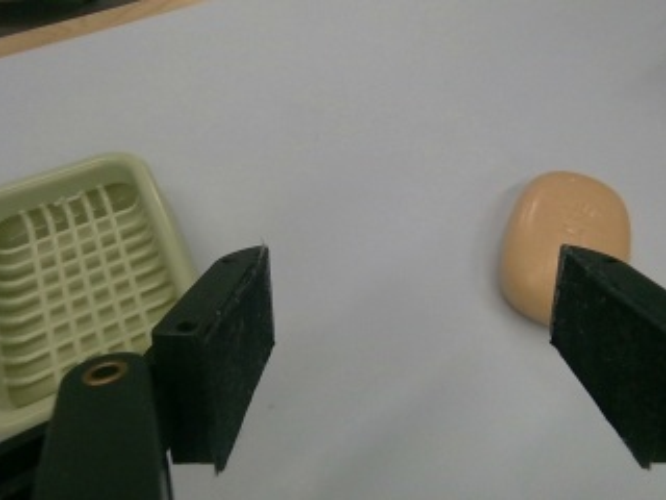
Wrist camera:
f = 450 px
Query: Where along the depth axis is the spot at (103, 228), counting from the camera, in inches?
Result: around 9.0 inches
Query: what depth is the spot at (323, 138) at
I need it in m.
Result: around 0.280 metres
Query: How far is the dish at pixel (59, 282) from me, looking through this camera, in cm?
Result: around 20.5 centimetres
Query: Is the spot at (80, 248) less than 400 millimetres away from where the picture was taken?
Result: yes
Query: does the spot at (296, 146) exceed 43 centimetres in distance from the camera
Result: no
